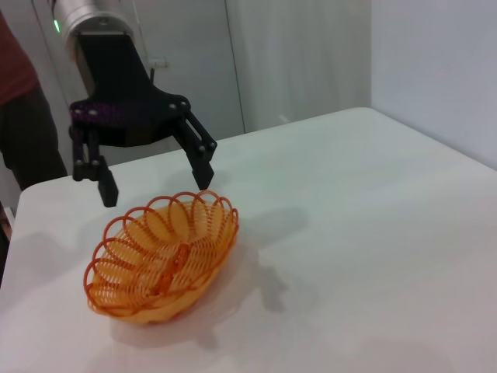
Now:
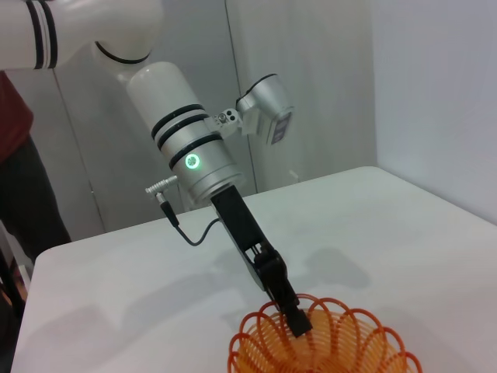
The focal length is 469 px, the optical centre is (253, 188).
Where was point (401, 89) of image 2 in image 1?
[399, 25]
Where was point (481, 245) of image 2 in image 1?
[471, 186]
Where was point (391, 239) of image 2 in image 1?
[382, 180]
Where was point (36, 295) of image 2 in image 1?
[20, 231]
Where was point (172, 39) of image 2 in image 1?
out of view
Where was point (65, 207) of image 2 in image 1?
hidden
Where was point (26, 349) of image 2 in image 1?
[12, 282]
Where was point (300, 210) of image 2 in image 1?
[291, 150]
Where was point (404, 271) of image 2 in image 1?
[393, 211]
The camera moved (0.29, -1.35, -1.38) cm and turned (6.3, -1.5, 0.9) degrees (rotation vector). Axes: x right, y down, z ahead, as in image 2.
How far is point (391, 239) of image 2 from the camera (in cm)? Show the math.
Match in image 1: (382, 180)
Lens distortion: small
Without the rotation = (382, 180) rotated by (-6.3, 1.5, -0.9) degrees = (396, 230)
Shift in y = 230 - 239 = -9 px, too small to triangulate
Estimated depth ≈ 63.7 cm
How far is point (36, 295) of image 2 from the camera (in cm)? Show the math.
Match in image 1: (20, 231)
Lens distortion: small
Without the rotation = (20, 231) rotated by (-6.3, 1.5, -0.9) degrees = (33, 286)
Shift in y = 286 - 295 = -9 px, too small to triangulate
Estimated depth ≈ 61.3 cm
